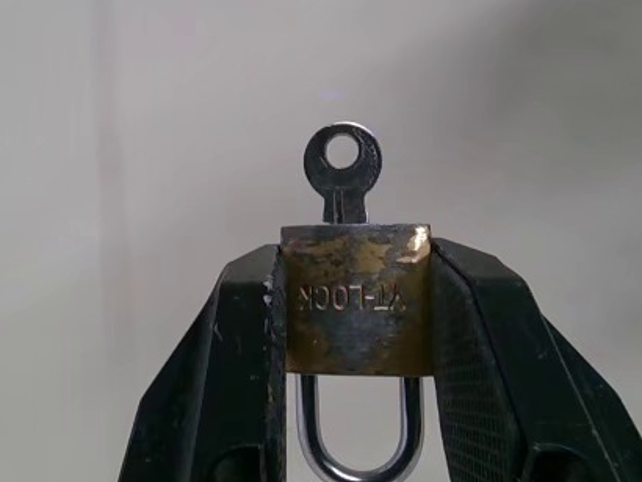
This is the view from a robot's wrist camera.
distance from camera to pixel column 212, row 366: 6.8cm
pixel column 151, row 481 depth (from camera): 6.0cm
deeper of pixel column 221, row 370 and pixel column 116, row 8: pixel column 116, row 8
distance from camera to pixel column 595, row 437: 6.1cm
